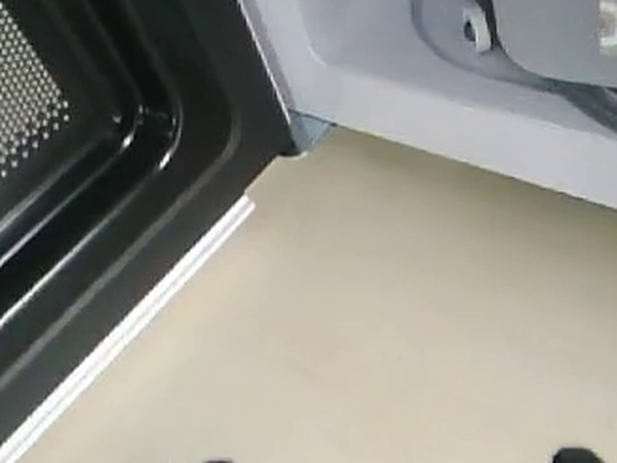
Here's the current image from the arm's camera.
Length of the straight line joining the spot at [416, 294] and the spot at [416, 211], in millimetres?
37
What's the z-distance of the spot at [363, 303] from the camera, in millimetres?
309
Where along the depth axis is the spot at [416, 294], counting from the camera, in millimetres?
306
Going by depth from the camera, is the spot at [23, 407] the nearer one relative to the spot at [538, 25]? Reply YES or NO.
NO.
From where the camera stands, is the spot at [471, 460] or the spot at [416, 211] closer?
spot at [471, 460]
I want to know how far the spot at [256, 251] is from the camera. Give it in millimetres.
336
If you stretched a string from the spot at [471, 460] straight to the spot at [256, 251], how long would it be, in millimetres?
115
